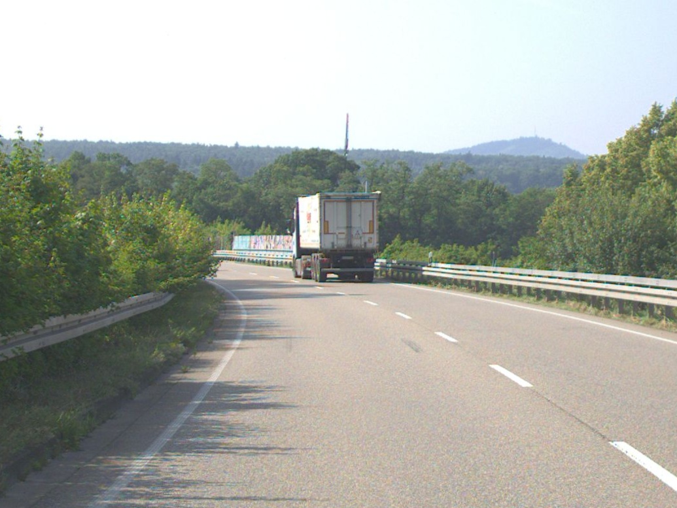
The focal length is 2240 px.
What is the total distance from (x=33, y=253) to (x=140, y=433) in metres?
1.93

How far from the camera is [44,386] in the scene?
2131cm

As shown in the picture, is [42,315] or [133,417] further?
[133,417]

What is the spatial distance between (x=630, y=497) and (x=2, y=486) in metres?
3.81

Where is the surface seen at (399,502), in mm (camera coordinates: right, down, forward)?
(375, 1500, 13601)

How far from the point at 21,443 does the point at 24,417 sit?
205 centimetres

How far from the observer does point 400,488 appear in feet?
46.9

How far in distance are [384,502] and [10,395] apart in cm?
649

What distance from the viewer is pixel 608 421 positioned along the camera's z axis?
63.5 ft

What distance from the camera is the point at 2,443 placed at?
49.1ft

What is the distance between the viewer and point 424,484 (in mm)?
14608

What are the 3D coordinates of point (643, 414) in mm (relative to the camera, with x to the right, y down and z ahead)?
(2791, 1453, 20398)

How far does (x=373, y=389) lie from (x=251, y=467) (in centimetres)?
862

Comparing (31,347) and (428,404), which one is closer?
(31,347)

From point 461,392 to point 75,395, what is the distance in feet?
16.1

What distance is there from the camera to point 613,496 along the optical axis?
1382cm

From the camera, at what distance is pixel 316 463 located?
1604 centimetres

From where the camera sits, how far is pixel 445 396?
23.0 m

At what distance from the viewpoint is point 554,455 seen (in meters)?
16.5

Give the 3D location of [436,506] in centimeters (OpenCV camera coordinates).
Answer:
(58, 149, 1331)

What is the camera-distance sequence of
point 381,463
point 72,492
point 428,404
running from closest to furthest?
point 72,492
point 381,463
point 428,404

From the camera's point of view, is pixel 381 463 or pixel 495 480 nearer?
pixel 495 480

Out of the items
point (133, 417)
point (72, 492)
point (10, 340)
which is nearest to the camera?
point (72, 492)
